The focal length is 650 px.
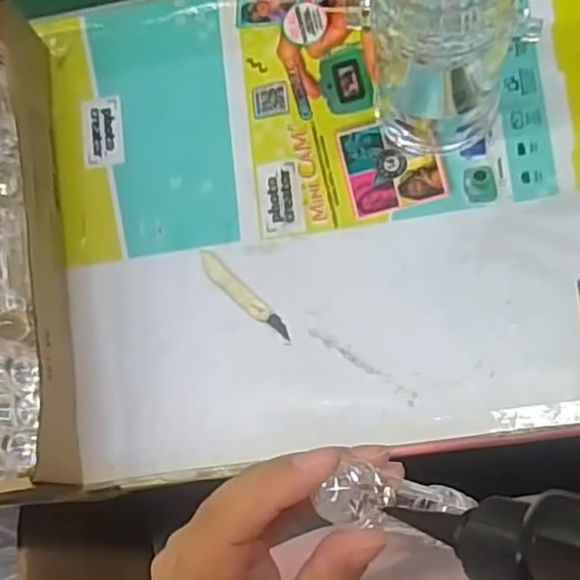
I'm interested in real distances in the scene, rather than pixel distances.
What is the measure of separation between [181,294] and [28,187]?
4.26 inches

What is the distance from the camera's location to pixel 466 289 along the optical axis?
0.41 meters

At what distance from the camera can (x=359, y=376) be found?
39.8 centimetres

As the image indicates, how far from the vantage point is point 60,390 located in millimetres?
399

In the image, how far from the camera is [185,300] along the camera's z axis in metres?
0.43

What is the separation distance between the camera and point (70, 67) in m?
0.50

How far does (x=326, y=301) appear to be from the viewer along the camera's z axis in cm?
41.8

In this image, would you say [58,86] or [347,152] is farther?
[58,86]

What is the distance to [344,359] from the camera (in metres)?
0.40

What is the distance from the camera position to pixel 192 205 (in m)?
0.46

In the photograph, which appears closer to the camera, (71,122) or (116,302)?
(116,302)

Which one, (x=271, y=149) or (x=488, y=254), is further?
(x=271, y=149)

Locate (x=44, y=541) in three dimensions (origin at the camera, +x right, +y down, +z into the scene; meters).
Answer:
(-0.199, 0.206, 0.506)

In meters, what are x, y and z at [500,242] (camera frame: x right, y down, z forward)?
(0.132, -0.026, 0.411)

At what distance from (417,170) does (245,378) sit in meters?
0.17

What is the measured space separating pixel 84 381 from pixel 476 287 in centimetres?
25.9

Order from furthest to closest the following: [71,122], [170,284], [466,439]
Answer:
[71,122] > [170,284] > [466,439]

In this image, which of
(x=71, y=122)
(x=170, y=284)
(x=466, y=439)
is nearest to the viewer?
(x=466, y=439)

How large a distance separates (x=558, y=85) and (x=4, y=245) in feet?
1.20

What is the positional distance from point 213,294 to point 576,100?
0.845ft

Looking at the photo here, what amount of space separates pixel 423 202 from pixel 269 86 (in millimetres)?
130

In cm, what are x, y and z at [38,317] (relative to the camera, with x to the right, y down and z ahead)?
(-14.4, 2.0, 39.1)

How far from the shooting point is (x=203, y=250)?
44.2cm
